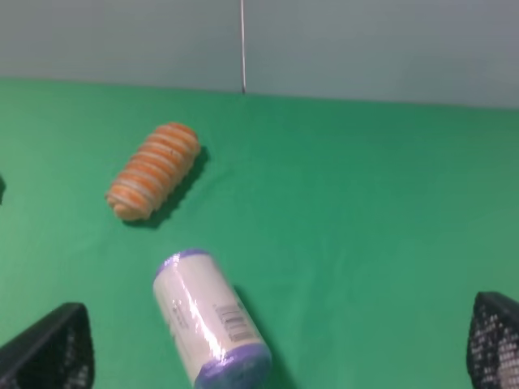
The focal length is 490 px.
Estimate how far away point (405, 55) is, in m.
0.65
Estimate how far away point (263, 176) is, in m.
0.58
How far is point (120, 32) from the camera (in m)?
0.65
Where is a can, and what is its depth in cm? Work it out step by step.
Position in the image: (224, 352)
Edges: (174, 340), (242, 306)
Size in pixels = sqrt((242 - 174)^2 + (340 - 306)^2) = 76 px
Physical size ≈ 5.8 cm
Distance = focal length * physical size / size in pixels = 490 * 5.8 / 76 = 37.4 cm
